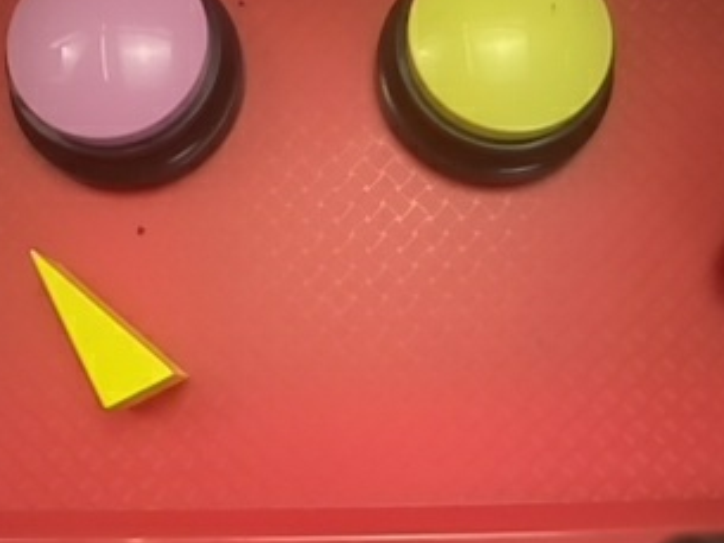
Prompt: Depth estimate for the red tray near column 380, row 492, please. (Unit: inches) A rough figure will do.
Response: 11 in

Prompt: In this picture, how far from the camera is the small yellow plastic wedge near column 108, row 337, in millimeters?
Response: 283 mm

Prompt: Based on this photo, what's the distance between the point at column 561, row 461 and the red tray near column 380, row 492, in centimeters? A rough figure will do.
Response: 7 cm

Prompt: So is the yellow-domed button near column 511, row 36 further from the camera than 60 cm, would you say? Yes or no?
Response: no

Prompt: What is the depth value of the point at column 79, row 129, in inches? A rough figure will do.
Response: 11 in

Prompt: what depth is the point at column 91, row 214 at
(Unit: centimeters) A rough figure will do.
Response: 30 cm

